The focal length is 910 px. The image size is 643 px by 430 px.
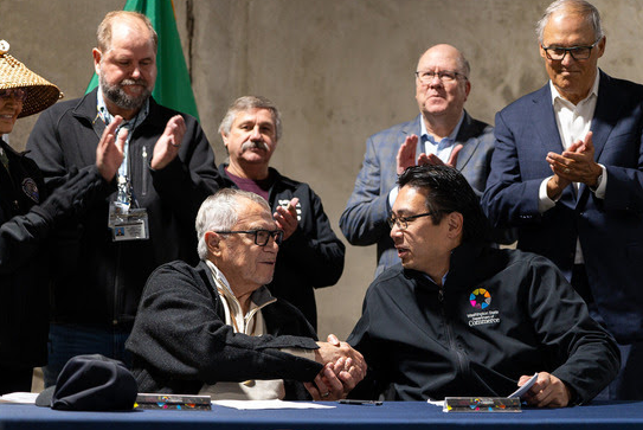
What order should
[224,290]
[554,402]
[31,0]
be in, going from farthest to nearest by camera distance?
[31,0]
[224,290]
[554,402]

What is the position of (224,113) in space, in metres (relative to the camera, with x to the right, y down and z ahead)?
(-0.66, -0.70, 6.23)

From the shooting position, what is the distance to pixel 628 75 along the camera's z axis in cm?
612

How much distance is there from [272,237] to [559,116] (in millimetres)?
1220

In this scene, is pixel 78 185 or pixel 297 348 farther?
pixel 78 185

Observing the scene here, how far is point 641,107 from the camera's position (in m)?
3.34

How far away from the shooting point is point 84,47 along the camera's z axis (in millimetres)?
5903

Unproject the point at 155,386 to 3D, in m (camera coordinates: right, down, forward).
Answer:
(-0.48, 0.49, 2.62)

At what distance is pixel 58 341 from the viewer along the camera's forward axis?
3233 mm

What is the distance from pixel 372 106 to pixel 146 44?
2.99 m

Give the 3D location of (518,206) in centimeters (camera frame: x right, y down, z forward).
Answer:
(69, -3, 322)

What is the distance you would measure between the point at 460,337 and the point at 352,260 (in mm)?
3408

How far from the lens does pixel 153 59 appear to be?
11.8 ft

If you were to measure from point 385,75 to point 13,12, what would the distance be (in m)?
2.48

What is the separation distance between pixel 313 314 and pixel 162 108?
3.38 ft

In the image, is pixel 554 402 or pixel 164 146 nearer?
pixel 554 402

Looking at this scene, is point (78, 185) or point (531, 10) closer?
point (78, 185)

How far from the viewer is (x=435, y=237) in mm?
3023

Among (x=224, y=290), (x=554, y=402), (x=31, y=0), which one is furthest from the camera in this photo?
(x=31, y=0)

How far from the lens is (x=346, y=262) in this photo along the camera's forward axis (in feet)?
20.3

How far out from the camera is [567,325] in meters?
2.77

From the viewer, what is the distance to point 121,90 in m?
3.48

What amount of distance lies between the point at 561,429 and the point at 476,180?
6.38 ft
